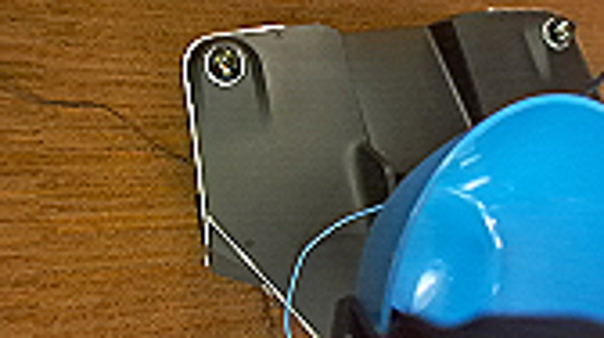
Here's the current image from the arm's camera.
From the viewpoint of this photo, the bright blue bowl at (508, 217) is 7.2 in away.
Looking at point (217, 307) and point (124, 120), what sits nearer the lens is point (124, 120).
The estimated depth of point (235, 221) from the camera is 15.7 in.
From the lens, point (296, 145) is about 17.1 in away.
In this photo, of point (476, 314) and point (235, 52), the more distant one is point (235, 52).
Point (307, 300) has a depth from the camera of 15.4 in.
